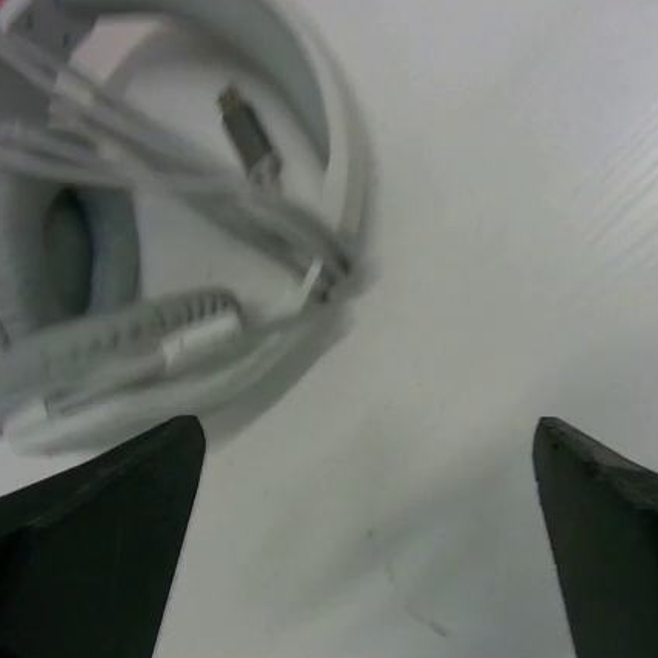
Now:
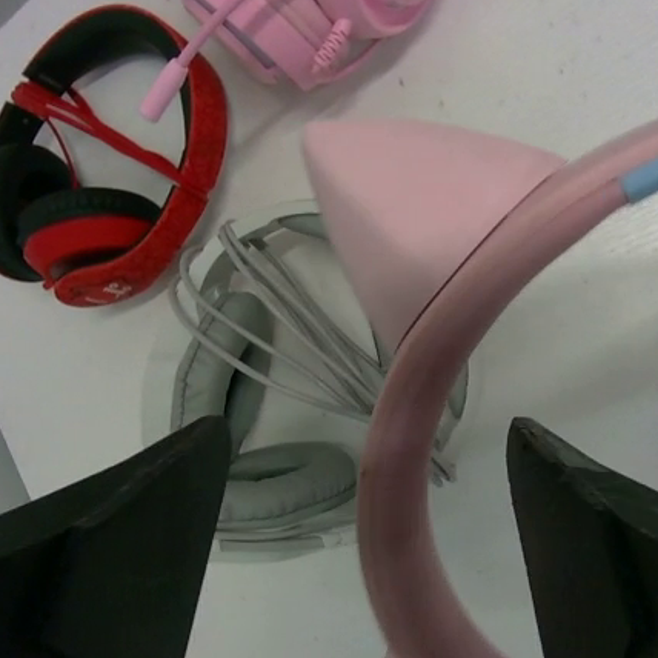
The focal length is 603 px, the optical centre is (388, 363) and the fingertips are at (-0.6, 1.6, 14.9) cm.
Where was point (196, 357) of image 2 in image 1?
out of view
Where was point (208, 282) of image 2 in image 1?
out of view
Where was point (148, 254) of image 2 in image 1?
out of view
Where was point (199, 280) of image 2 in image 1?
out of view
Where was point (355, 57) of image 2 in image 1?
out of view
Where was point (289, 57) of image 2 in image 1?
out of view
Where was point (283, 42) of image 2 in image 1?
out of view
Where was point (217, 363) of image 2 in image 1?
[13, 175]
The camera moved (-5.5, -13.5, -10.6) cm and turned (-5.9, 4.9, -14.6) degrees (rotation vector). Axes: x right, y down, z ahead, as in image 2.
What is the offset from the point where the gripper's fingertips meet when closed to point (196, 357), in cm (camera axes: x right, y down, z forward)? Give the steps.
In image 1: out of view, so can't triangulate
Estimated depth ≈ 32.2 cm
Right of the camera = (x − centre x) × depth / focal length = (196 − 388) × 32.2 / 603 = -10.3 cm
Down from the camera = (y − centre y) × depth / focal length = (357 − 363) × 32.2 / 603 = -0.3 cm
Offset = (right, down, depth) − fingertips = (-10.3, -0.3, 32.2) − (-0.6, 1.6, 14.9) = (-9.7, -1.9, 17.3) cm
Would closing now pinch that exact spot? no
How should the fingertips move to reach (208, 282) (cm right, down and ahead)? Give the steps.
In image 1: out of view, so can't triangulate
Estimated depth ≈ 33.0 cm
Right of the camera = (x − centre x) × depth / focal length = (208 − 388) × 33.0 / 603 = -9.9 cm
Down from the camera = (y − centre y) × depth / focal length = (282 − 363) × 33.0 / 603 = -4.4 cm
Offset = (right, down, depth) − fingertips = (-9.9, -4.4, 33.0) − (-0.6, 1.6, 14.9) = (-9.3, -6.0, 18.1) cm
Would closing now pinch that exact spot? no
